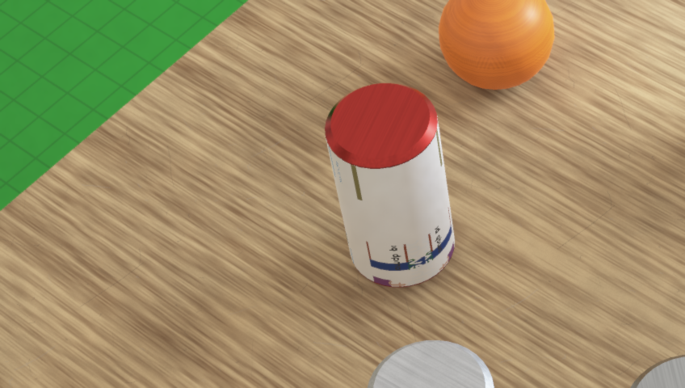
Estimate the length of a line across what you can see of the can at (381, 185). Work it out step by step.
Real size ~ 6.5 cm
Endpoints: (337, 192), (445, 177)
Apparent size = sqrt((445 - 337)**2 + (192 - 177)**2) = 109 px
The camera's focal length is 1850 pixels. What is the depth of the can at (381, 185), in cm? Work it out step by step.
Depth = focal length * real size / apparent size = 1850 * 6.5 / 109 = 110.3 cm
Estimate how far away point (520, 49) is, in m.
1.194
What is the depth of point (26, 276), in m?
1.193
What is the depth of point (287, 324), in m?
1.141
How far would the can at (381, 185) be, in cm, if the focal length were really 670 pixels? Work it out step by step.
Depth = focal length * real size / apparent size = 670 * 6.5 / 109 = 40.0 cm
